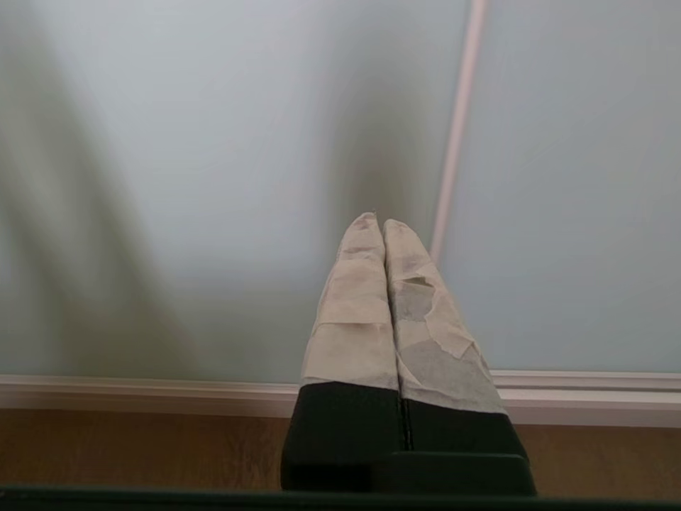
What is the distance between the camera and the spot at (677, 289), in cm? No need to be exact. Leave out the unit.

65

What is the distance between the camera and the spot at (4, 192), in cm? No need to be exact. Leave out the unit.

57

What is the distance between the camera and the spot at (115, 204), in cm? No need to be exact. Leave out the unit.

58

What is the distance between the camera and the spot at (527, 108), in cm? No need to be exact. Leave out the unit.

49

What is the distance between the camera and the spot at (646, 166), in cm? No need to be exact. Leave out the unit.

53

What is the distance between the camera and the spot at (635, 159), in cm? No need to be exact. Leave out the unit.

52

